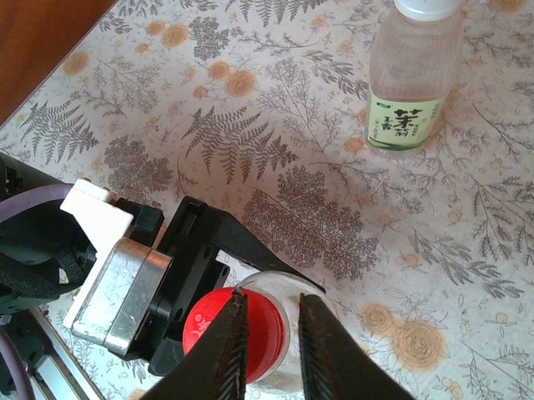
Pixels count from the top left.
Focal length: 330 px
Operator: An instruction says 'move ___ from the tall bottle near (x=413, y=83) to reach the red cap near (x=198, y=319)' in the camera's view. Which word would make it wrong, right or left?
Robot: right
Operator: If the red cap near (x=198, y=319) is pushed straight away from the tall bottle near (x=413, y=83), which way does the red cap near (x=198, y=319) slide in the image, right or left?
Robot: left
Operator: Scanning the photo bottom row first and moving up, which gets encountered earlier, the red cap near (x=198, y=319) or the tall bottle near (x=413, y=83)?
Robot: the red cap
